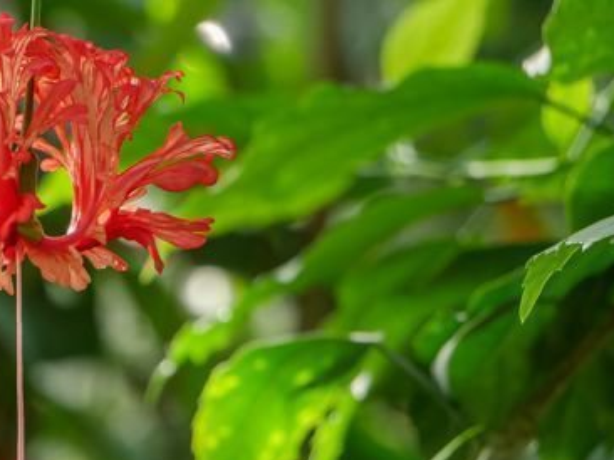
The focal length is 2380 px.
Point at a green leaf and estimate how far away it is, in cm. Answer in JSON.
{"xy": [344, 138], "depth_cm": 50.2}
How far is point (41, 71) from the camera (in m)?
0.396
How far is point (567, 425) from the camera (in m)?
0.496
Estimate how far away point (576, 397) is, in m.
0.495
